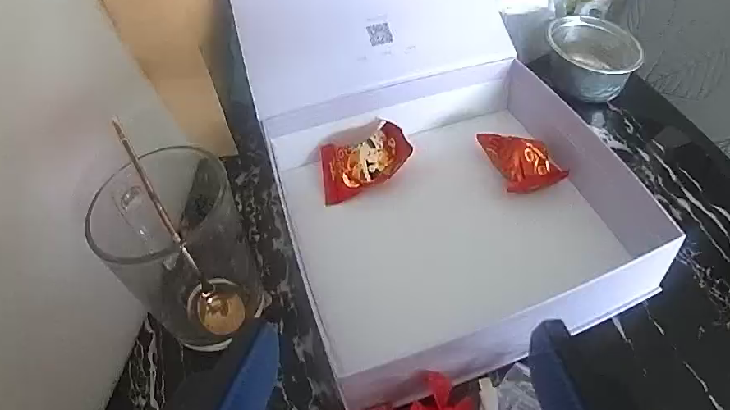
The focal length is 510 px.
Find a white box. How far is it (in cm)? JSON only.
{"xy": [361, 1], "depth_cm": 40.0}
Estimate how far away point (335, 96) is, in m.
0.382
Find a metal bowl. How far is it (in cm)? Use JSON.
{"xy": [598, 48], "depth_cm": 48.6}
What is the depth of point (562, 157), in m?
0.388
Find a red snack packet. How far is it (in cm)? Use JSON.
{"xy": [525, 160], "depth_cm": 36.6}
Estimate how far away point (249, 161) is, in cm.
42.5
